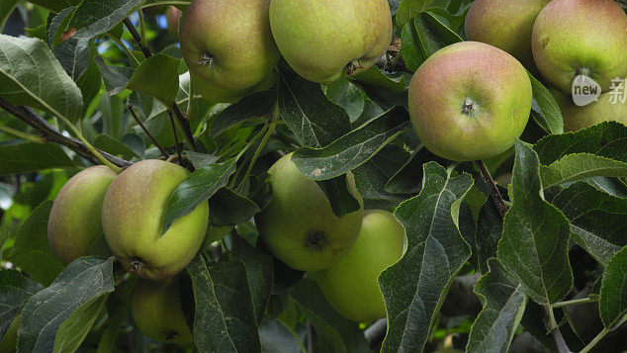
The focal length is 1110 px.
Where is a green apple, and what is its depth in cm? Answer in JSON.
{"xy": [330, 19], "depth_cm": 66.5}
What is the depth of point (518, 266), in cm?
60.5
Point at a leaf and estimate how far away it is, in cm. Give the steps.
Position in the image: (535, 233)
Edge pixels: (517, 140), (547, 303)
Apparent span = sqrt((547 - 517)**2 + (303 - 140)**2) = 166 px
True span ~ 8.9 cm
Distance = focal length * true span / apparent span = 1110 * 8.9 / 166 = 59.5 cm
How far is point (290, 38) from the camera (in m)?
0.671
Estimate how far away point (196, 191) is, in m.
0.703
